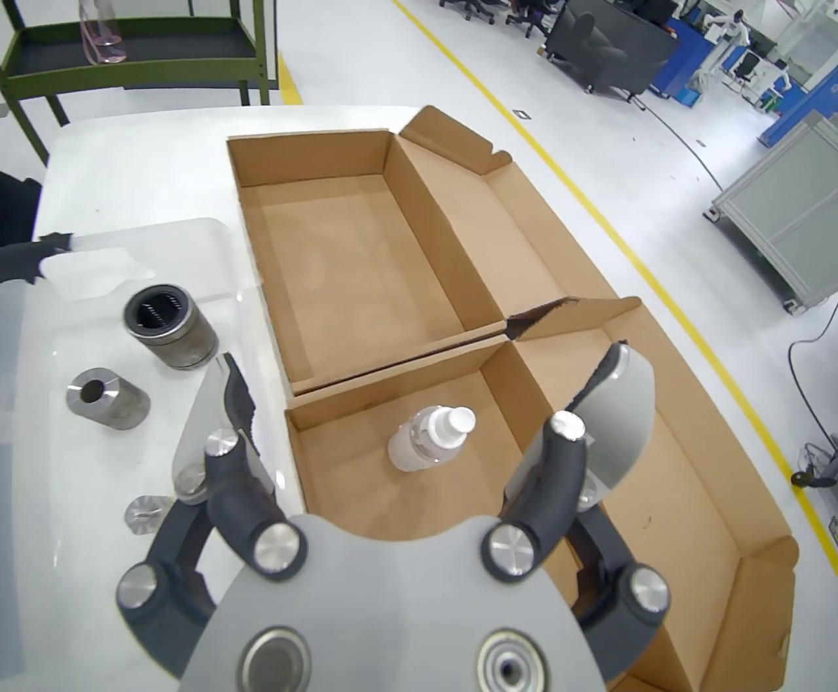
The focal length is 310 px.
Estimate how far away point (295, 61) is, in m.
1.695
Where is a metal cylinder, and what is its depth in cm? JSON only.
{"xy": [179, 349], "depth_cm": 25.5}
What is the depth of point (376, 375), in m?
0.258
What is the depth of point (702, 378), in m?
1.279
